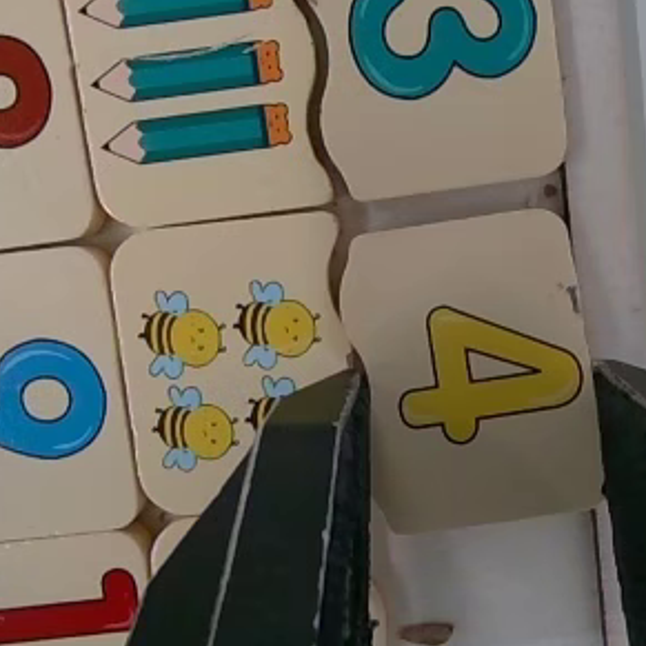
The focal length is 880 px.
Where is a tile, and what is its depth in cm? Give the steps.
Pixel: (196, 56)
Edges: (79, 81), (312, 46)
Apparent size = sqrt((312 - 79)^2 + (81 - 46)^2) = 236 px
Actual size ≈ 2.7 cm
Depth = focal length * actual size / apparent size = 880 * 2.7 / 236 = 10.1 cm
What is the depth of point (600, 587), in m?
0.11
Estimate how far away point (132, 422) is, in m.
0.11
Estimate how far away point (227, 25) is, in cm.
10.0
